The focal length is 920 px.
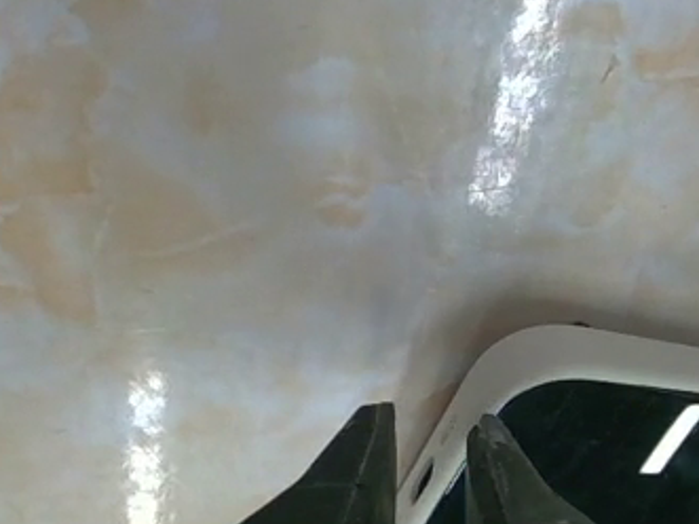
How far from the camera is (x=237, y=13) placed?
12.4 cm

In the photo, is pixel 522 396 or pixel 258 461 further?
pixel 258 461

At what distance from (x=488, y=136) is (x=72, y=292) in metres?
0.07

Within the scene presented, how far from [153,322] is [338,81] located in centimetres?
5.0

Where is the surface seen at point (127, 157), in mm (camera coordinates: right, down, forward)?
(-31, -15, 133)

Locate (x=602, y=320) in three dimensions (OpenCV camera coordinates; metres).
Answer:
(0.047, 0.011, 0.164)

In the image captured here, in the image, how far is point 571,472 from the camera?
6.41 inches

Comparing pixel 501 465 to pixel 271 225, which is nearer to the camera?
pixel 501 465

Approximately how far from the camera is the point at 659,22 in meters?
0.13

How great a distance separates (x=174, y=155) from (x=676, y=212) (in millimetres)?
83

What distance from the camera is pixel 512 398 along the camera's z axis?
0.15 meters

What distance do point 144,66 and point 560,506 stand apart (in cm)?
7.8

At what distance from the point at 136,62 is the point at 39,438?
0.232 ft

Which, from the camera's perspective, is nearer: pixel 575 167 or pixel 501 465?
pixel 501 465

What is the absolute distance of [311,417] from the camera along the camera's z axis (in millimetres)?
166

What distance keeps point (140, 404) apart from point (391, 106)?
0.07 meters

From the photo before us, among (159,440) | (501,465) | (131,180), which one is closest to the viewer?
(501,465)

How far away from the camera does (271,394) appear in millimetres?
162

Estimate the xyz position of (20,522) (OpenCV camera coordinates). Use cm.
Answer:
(-6.1, 4.8, 17.1)

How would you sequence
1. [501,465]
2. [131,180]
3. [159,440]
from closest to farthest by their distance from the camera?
[501,465], [131,180], [159,440]

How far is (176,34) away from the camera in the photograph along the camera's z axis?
0.409 feet

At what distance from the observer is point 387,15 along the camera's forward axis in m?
0.13

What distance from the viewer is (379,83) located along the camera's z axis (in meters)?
0.13
